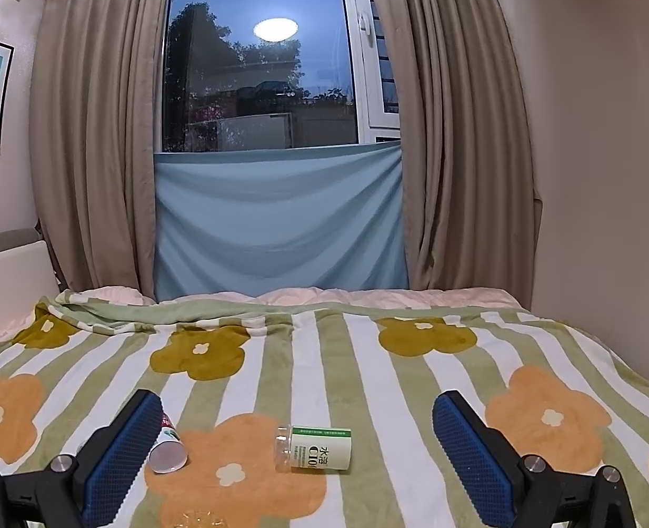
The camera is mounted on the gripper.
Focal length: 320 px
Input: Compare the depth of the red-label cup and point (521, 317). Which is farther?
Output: point (521, 317)
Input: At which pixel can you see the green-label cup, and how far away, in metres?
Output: (316, 450), 0.38 m
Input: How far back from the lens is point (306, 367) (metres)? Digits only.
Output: 0.65
